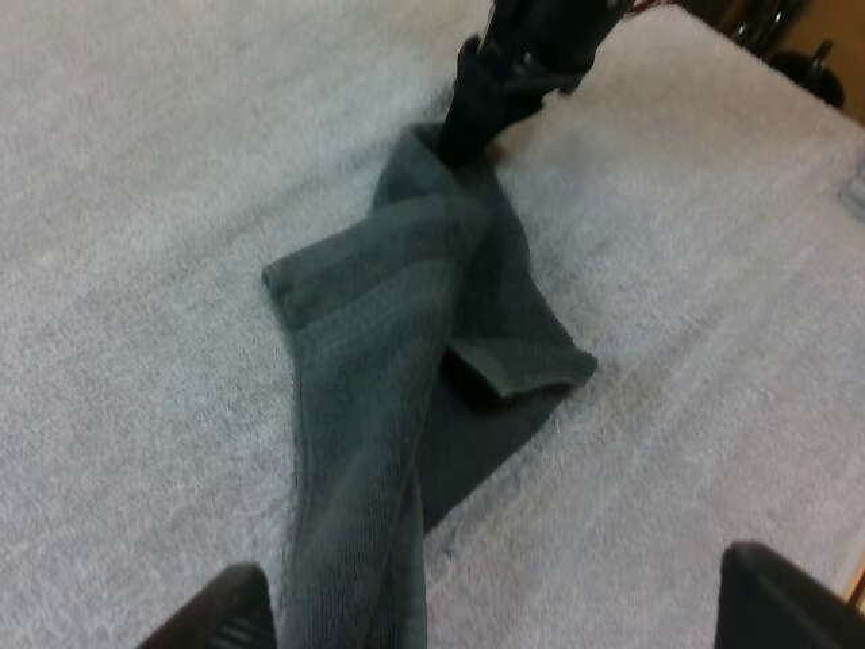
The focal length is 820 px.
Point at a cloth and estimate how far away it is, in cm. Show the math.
Pixel: (427, 280)
Edge pixels: (296, 394), (586, 379)
Size in the image = √((586 − 296)² + (394 − 379)²) = 290 px
Real size ≈ 14.6 cm
Distance from the camera = focal length × real size / size in the image = 820 × 14.6 / 290 = 41.3 cm
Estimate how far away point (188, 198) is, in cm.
44.3
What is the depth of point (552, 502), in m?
0.388
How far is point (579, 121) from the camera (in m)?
0.512
